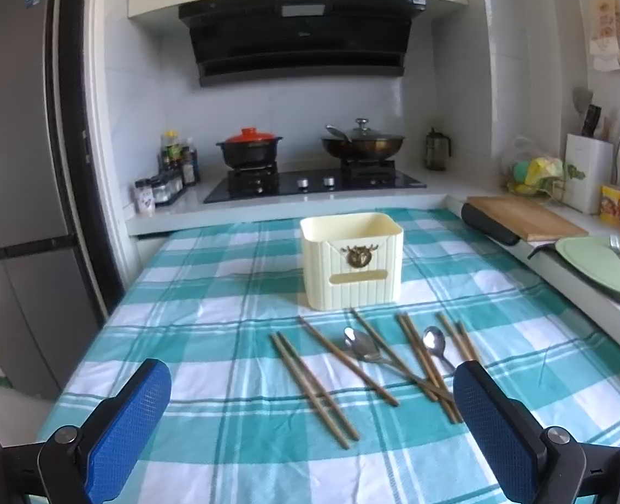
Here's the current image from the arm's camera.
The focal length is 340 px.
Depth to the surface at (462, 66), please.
1.112 metres from the camera.
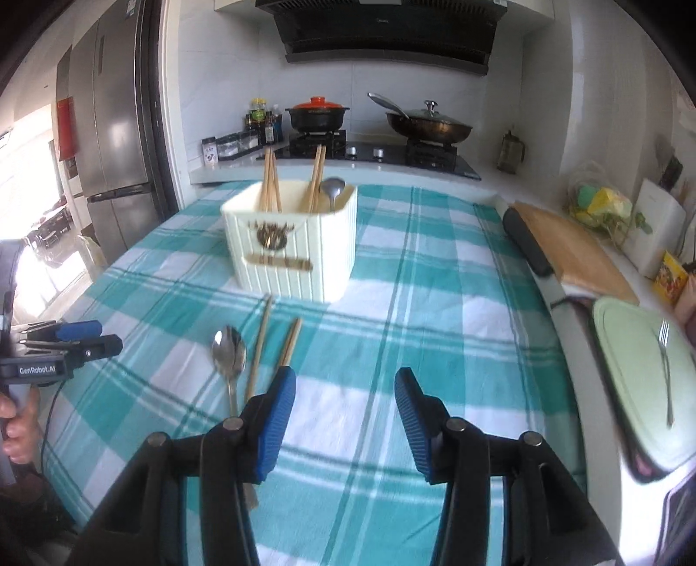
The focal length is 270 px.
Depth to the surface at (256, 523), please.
0.152 metres from the camera.
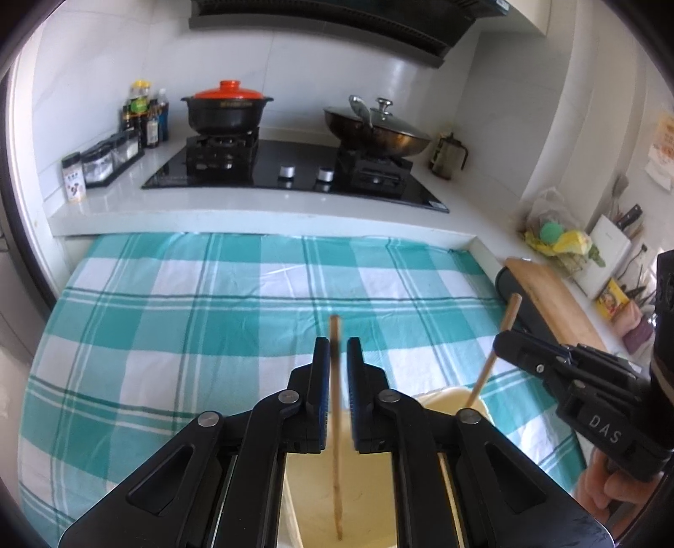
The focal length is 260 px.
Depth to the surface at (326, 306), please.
0.378 metres from the camera.
